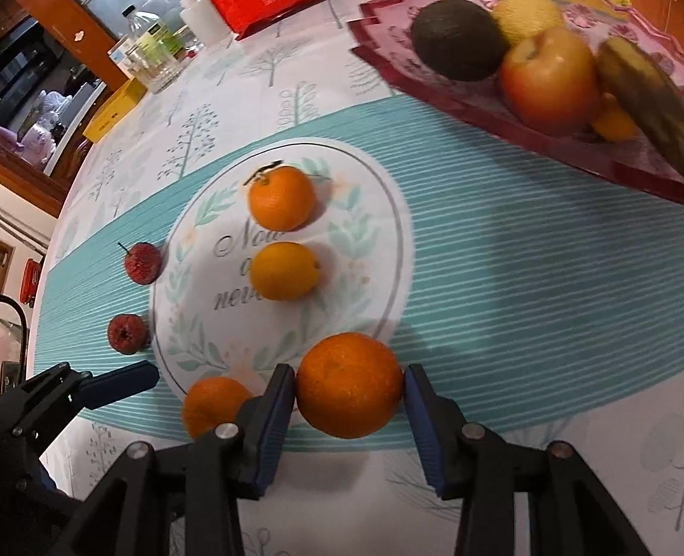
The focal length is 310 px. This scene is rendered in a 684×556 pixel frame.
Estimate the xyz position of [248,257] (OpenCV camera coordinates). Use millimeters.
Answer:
(-60, -13, 193)

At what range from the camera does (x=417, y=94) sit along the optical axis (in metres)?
0.105

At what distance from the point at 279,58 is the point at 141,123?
0.279 m

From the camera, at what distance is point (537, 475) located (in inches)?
2.28

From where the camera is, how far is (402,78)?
0.108 metres

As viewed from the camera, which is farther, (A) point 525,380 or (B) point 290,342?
(B) point 290,342

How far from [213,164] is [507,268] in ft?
0.807

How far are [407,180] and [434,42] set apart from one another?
3.39 inches

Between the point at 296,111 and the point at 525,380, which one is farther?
the point at 296,111

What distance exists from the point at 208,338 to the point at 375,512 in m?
0.141

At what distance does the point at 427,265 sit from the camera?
15.1 cm

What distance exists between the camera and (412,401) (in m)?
0.100

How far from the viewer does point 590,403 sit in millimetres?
99

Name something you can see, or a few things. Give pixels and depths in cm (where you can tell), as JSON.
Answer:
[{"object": "round printed placemat", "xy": [373, 256], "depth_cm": 16.3}, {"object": "apple", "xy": [548, 79], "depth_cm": 10.4}, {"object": "dark banana", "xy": [651, 95]}, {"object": "avocado", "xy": [456, 38], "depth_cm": 12.1}]

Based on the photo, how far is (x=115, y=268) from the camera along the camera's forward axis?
25.7 cm

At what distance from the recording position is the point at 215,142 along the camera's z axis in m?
0.262

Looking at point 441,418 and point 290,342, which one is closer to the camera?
point 441,418

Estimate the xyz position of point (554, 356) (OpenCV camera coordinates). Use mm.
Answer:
(97, 35, 114)
